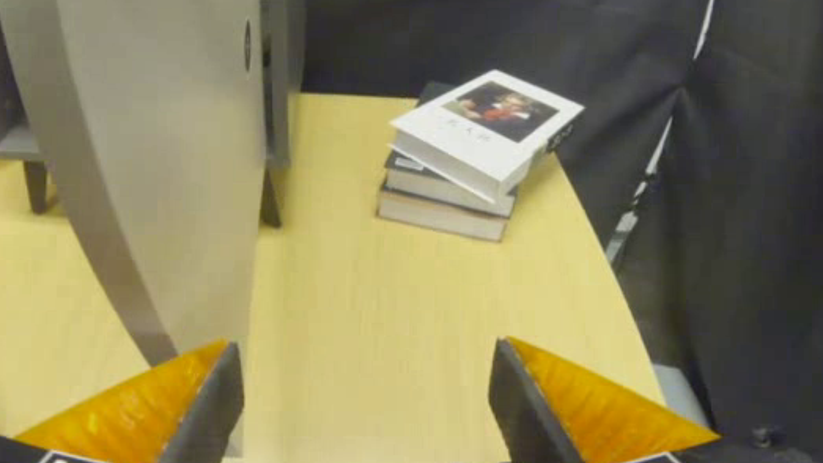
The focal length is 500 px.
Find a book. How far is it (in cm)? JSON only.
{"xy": [403, 207], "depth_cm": 60.3}
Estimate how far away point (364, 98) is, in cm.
84.6
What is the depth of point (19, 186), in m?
0.590
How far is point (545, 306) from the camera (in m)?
0.497
